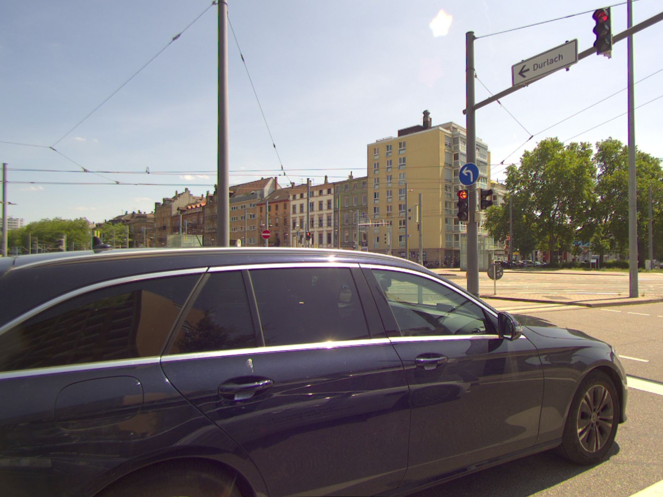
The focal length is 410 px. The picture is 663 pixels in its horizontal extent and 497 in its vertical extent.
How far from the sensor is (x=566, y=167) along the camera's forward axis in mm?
56384

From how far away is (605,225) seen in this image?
6148cm

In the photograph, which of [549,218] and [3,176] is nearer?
[3,176]

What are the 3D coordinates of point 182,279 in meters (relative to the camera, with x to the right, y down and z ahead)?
(-0.72, 0.15, 2.00)

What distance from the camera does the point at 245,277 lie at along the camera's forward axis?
1996 mm

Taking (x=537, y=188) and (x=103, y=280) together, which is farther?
(x=537, y=188)

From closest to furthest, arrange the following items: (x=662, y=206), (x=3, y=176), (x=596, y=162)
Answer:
(x=3, y=176) < (x=662, y=206) < (x=596, y=162)

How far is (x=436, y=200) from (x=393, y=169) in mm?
10861

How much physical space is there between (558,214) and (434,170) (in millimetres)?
20144

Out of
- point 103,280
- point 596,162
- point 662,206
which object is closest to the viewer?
point 103,280

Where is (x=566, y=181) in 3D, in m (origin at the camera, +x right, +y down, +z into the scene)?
(33.16, -9.03, 56.66)

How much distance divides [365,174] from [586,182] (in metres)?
37.0

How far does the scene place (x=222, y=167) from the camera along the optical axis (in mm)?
9219

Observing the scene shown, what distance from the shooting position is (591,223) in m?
61.5

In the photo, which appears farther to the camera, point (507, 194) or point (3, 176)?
point (507, 194)

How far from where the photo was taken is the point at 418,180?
7025cm

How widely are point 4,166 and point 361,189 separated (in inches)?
2337

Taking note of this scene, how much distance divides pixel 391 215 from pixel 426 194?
788 cm

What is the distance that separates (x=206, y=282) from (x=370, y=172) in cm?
7749

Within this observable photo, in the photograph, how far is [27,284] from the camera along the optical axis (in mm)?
1566

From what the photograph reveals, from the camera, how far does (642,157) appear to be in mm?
69269

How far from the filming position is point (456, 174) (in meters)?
11.0

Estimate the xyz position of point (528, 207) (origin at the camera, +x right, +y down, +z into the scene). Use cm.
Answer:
(3058, -613, 6250)
